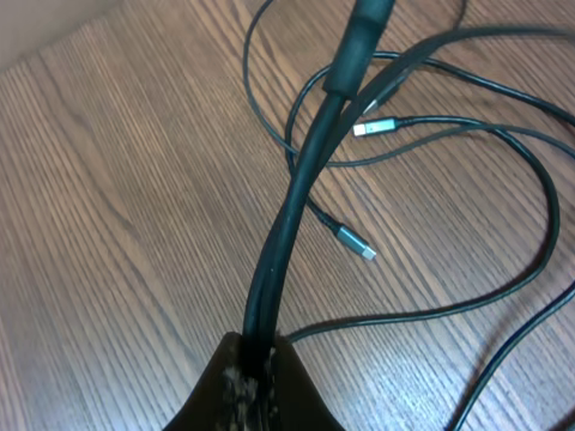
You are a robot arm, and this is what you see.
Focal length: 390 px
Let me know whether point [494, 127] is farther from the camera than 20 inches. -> No.
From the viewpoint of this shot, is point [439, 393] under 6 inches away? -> No.
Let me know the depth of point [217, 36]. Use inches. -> 12.4 inches.
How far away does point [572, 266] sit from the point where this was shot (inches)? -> 9.9 inches.
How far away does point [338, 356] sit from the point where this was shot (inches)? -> 9.8 inches.
